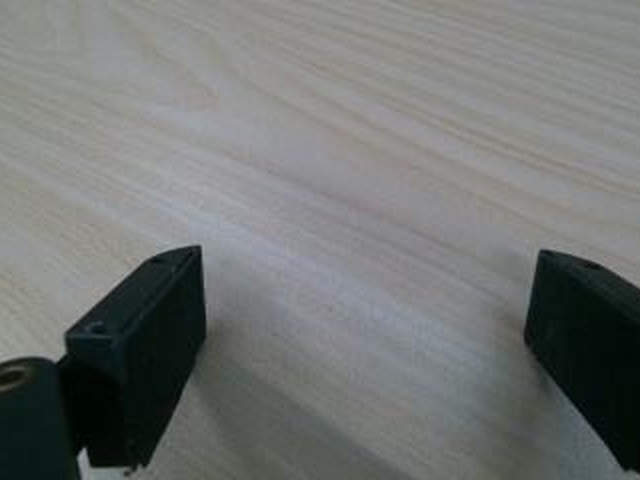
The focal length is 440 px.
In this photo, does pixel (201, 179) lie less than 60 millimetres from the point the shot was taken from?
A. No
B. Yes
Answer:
A.
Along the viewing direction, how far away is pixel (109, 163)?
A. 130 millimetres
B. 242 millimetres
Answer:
A.
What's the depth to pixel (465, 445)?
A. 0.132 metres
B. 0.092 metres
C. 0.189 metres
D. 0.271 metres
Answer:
B.
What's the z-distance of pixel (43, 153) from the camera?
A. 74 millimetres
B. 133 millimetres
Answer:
B.
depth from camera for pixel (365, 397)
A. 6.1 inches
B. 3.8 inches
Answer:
B.
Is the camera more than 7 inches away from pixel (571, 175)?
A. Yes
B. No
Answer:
B.
